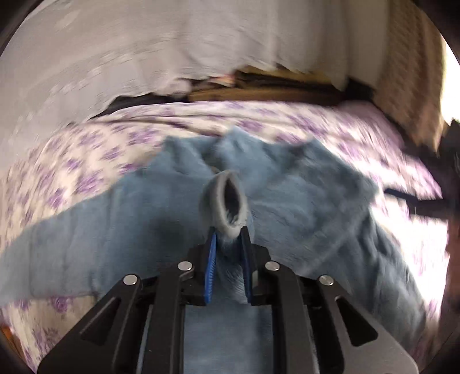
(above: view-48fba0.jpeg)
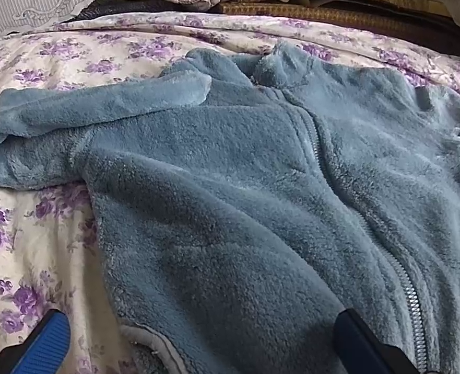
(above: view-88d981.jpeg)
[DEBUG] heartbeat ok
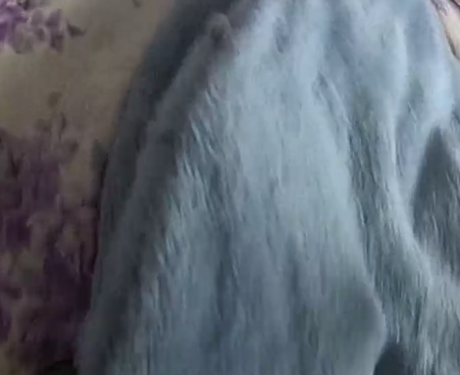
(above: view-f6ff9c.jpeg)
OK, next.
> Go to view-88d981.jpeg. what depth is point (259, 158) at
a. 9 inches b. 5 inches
a.
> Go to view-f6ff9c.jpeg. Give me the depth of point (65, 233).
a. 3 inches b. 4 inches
b.
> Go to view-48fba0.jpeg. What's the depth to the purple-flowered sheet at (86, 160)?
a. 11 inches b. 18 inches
a.
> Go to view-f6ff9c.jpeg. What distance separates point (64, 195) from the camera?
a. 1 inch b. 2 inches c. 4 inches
c.
